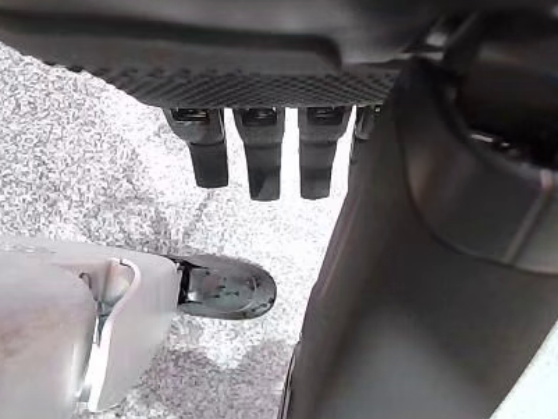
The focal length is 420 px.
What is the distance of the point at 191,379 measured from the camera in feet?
1.57

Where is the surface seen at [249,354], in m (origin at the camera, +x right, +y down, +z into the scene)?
(-0.035, 0.174, 0.498)

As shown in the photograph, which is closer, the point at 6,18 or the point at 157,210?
the point at 6,18

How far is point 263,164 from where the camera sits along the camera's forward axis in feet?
0.58

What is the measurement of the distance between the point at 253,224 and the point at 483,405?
457 millimetres

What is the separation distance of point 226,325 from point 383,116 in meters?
0.47

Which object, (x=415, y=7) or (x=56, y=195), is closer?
(x=415, y=7)

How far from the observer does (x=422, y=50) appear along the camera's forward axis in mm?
56

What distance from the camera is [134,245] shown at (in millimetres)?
483

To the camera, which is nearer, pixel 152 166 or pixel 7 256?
pixel 7 256

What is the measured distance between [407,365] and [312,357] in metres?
0.02

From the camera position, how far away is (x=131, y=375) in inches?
8.97

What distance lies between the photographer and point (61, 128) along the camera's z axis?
486 millimetres

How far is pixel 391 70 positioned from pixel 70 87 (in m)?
0.51

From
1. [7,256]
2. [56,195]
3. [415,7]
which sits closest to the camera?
[415,7]

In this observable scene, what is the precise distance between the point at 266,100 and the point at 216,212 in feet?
1.38

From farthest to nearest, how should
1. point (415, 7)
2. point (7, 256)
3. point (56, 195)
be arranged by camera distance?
point (56, 195) → point (7, 256) → point (415, 7)

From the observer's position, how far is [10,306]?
123 mm

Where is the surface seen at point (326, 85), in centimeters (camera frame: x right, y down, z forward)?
(0.9, -2.4, 8.3)

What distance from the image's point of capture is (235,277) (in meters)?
0.49

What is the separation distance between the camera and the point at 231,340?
0.50m

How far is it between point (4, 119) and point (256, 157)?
0.43 m

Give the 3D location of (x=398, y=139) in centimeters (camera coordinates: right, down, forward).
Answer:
(1.5, -0.9, 5.5)
